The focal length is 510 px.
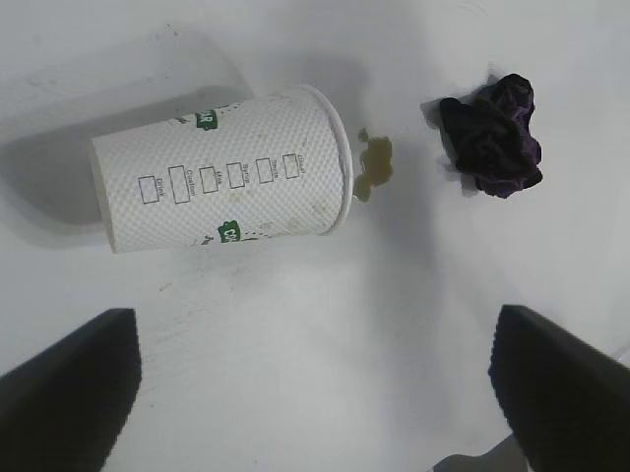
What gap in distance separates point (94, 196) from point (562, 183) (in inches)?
18.62

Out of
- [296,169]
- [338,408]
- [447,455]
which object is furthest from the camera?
[447,455]

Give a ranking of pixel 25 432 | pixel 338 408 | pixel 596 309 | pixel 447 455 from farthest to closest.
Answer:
pixel 596 309 → pixel 447 455 → pixel 338 408 → pixel 25 432

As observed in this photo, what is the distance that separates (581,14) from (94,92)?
0.509 metres

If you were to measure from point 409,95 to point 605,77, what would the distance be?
1.013ft

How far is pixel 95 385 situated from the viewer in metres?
0.101

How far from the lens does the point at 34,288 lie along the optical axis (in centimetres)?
27.5

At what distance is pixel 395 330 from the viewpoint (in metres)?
0.428

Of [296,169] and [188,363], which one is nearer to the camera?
[296,169]

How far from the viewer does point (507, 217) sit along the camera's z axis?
0.503 m

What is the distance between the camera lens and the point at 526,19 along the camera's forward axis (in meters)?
0.495

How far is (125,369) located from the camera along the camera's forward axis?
11.5 cm

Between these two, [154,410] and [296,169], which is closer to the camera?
[296,169]

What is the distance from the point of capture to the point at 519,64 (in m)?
0.493

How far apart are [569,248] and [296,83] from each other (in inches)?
14.70

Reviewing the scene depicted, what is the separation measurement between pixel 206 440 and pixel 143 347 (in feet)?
0.255

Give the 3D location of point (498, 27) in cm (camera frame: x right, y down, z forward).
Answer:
(16.3, -18.1, 47.1)

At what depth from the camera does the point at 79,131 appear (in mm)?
287

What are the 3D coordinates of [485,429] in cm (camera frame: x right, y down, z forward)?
(15.9, 20.0, 49.6)

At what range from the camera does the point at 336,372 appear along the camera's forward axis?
1.295ft

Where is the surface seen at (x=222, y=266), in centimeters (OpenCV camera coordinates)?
(-6.6, 2.9, 34.1)

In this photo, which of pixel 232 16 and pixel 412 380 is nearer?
pixel 232 16

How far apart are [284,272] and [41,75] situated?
0.193 meters
